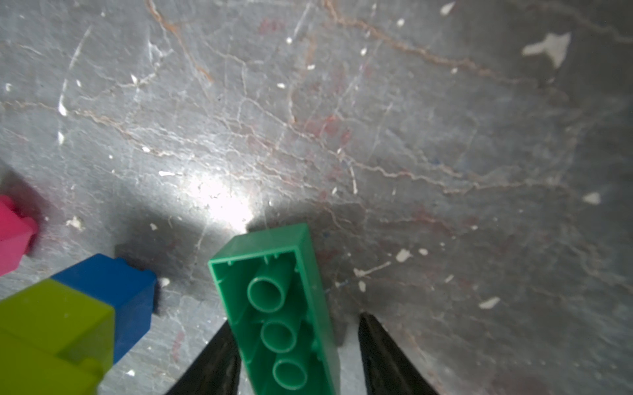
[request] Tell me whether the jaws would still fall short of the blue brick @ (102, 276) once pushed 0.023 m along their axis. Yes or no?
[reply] no
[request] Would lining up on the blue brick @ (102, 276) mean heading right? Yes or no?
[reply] no
